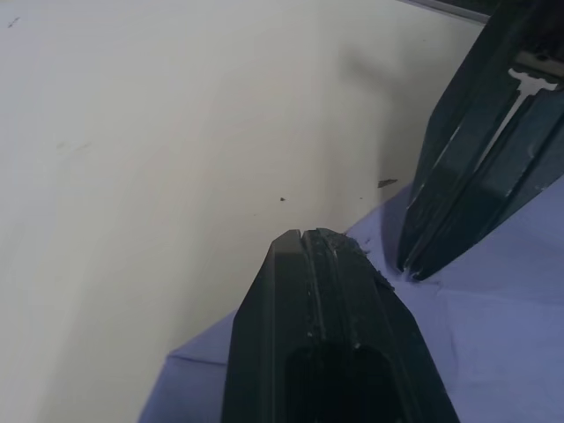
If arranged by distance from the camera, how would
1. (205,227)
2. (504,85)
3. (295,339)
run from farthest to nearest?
(205,227) → (504,85) → (295,339)

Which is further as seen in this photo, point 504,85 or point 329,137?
point 329,137

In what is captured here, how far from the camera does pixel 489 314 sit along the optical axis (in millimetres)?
90

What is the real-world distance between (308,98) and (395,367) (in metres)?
0.111

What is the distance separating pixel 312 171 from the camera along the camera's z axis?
122 millimetres

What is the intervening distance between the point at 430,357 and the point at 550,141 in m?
0.056

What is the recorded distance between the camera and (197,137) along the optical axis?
0.131 meters

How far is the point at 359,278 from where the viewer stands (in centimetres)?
6.7

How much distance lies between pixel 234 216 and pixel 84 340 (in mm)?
56

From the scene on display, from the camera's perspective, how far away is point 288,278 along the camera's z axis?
6.6 cm

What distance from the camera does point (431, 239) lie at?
84mm

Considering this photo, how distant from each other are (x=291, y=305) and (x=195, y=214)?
0.064 meters

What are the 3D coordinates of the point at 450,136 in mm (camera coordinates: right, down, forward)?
(41, -18, 84)

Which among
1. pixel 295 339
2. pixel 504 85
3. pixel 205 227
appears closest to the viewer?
pixel 295 339

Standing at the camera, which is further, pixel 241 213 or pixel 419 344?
pixel 241 213

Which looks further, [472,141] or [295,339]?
[472,141]

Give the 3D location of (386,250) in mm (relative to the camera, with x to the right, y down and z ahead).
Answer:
(30, 12, 101)

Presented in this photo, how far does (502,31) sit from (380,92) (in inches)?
2.47

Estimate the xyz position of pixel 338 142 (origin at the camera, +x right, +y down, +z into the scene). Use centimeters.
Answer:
(2.1, -2.5, 12.9)

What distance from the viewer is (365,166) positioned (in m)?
0.123

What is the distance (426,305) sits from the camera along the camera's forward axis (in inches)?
3.68

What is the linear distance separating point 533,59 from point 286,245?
0.229 feet

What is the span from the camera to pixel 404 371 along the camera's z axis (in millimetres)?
55
